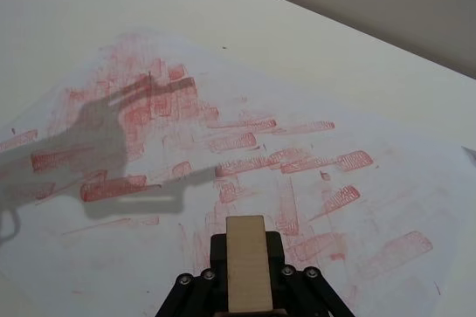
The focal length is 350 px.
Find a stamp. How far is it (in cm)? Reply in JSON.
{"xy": [246, 272], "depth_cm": 14.1}
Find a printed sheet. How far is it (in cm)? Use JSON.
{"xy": [264, 139], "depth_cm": 23.0}
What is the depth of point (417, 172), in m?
0.21
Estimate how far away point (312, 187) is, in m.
0.21
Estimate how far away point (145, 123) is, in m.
0.24
